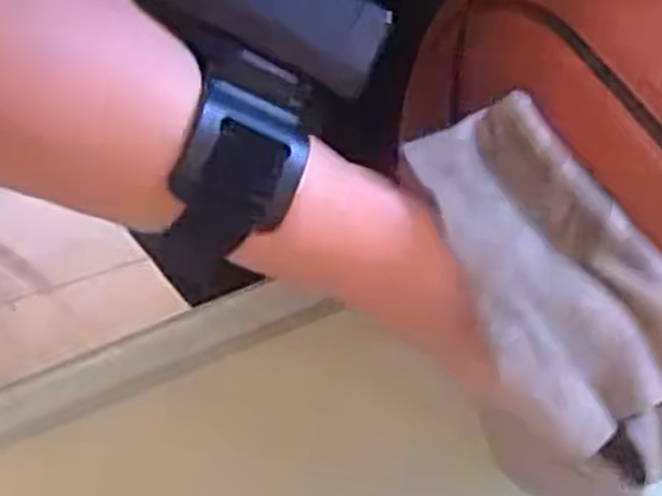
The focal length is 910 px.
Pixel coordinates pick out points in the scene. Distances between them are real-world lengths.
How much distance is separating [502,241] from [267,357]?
28.8cm

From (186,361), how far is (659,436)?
0.334 meters

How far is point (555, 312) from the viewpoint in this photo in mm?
288

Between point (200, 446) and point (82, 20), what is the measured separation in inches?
12.72

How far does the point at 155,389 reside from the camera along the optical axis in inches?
21.90

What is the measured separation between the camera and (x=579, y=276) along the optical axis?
0.294m

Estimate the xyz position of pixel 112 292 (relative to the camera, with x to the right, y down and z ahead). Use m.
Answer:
(-0.244, 0.051, 1.073)

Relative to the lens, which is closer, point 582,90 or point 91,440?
point 582,90

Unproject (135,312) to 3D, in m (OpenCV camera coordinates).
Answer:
(-0.221, 0.075, 1.081)

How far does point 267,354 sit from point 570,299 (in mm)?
296

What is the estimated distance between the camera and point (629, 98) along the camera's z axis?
30.3 cm

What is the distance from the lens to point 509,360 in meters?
0.281

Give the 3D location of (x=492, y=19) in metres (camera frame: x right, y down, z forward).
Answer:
(0.061, -0.087, 0.342)

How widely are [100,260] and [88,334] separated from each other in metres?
0.086

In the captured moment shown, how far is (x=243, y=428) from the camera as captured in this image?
55.2cm

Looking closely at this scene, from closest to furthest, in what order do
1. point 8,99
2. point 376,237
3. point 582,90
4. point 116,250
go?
point 8,99, point 582,90, point 376,237, point 116,250

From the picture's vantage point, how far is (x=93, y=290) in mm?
1063

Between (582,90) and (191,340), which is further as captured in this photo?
(191,340)

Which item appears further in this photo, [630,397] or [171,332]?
[171,332]

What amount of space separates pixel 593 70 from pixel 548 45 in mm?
21

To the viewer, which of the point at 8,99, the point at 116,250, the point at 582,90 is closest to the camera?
the point at 8,99

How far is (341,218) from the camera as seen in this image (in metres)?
0.538

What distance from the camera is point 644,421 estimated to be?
285mm
